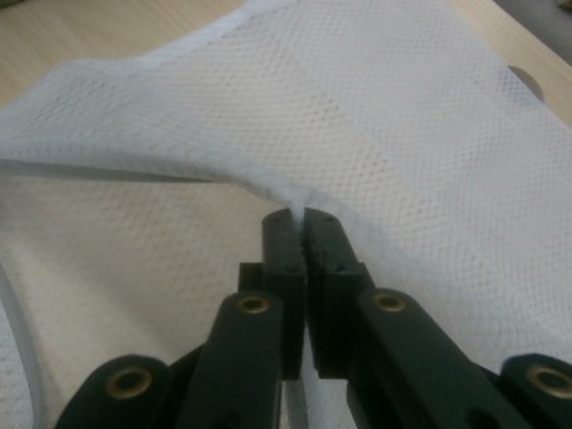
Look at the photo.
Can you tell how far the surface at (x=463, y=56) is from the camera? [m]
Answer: Approximately 0.338 m.
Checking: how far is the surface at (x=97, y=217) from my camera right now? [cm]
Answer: Close to 19.6 cm.
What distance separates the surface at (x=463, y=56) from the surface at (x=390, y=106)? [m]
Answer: I get 0.106 m.
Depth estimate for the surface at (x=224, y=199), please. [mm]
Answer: It's 225 mm away.
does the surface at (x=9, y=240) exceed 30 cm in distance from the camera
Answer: no
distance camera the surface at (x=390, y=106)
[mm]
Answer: That's 288 mm.
